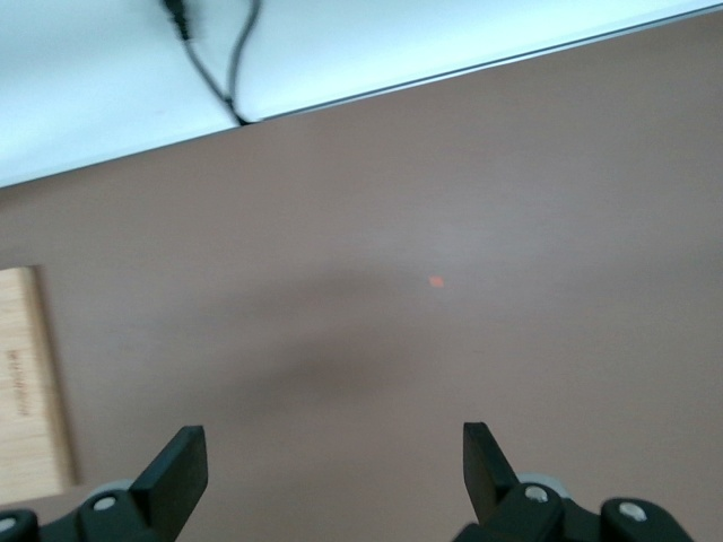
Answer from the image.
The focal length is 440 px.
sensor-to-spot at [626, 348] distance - 41.4 centimeters
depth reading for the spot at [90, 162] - 45.4 centimeters
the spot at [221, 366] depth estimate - 44.5 centimeters
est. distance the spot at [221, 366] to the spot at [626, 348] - 39.7 centimeters
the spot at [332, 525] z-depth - 43.8 centimeters
